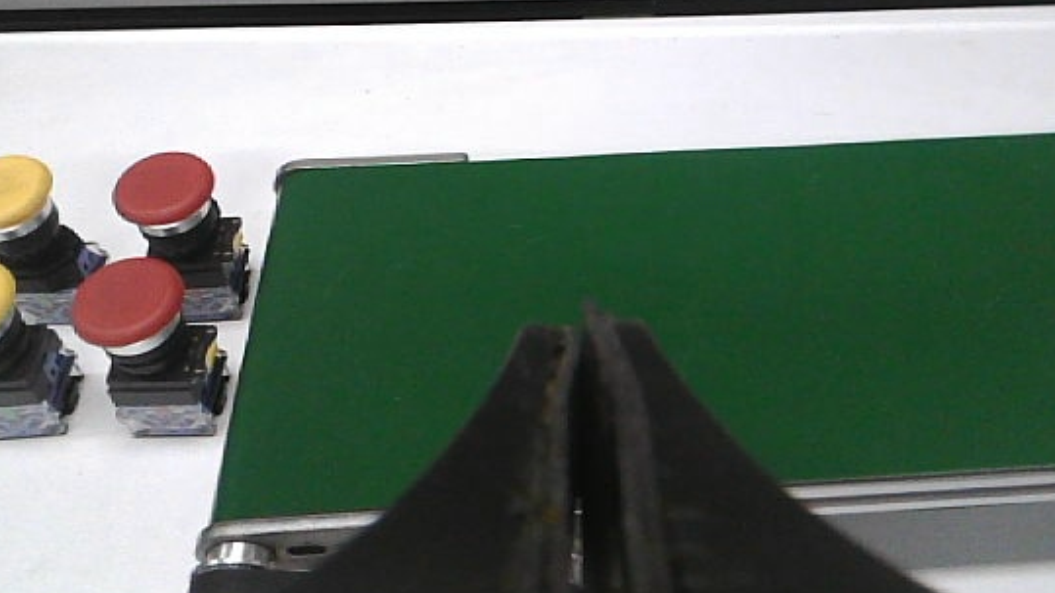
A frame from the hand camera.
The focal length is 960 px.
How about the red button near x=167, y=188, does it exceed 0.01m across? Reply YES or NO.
YES

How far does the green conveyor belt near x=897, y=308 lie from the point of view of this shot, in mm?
346mm

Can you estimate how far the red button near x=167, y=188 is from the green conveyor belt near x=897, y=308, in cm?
28.0cm

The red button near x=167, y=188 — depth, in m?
0.377m

